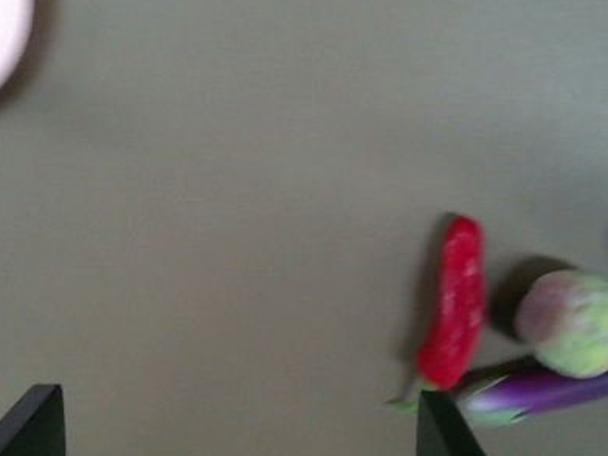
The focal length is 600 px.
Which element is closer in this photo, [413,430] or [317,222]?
[317,222]

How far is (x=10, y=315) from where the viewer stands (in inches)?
19.18

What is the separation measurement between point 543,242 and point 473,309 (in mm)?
80

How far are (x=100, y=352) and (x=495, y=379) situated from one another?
1.071 feet

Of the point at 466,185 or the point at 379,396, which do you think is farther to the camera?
the point at 379,396

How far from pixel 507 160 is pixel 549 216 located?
0.058 metres

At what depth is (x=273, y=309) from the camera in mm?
491

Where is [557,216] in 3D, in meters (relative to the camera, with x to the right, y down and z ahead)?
(0.195, -0.009, 0.470)

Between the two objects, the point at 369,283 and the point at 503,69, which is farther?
the point at 369,283

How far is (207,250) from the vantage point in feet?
1.548

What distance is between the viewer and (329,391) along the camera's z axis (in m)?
0.519

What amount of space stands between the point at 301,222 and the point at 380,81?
0.121 metres

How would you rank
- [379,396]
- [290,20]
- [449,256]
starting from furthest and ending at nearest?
[379,396]
[449,256]
[290,20]

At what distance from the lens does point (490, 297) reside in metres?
0.493

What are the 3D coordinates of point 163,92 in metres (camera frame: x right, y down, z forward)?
(-0.102, -0.099, 0.429)

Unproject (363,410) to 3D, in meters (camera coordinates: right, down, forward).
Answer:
(0.051, 0.156, 0.526)

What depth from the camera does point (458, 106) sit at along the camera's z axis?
43.8 cm

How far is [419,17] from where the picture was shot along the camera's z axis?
41.5cm

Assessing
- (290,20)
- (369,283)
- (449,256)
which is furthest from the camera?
(369,283)

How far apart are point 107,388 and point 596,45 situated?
467 millimetres

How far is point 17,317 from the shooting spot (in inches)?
19.21

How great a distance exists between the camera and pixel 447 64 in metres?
0.427

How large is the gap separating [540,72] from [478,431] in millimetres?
308
